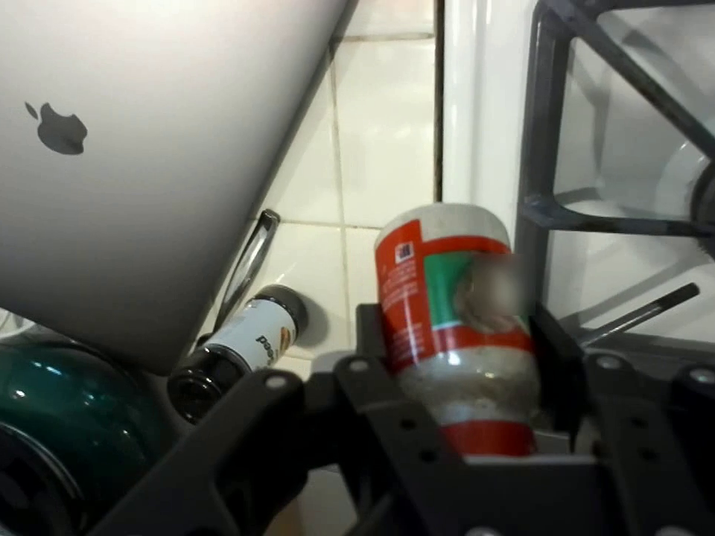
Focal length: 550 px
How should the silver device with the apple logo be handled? Gently, keeping it dry and away from heat.
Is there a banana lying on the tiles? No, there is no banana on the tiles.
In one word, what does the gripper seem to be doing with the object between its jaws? Grasping
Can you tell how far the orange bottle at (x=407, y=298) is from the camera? Roughly 15.4 cm.
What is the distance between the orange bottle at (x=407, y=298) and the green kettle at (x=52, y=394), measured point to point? Roughly 39.9 cm.
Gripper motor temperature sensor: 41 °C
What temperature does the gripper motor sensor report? The gripper motor sensor reports 41 °C.
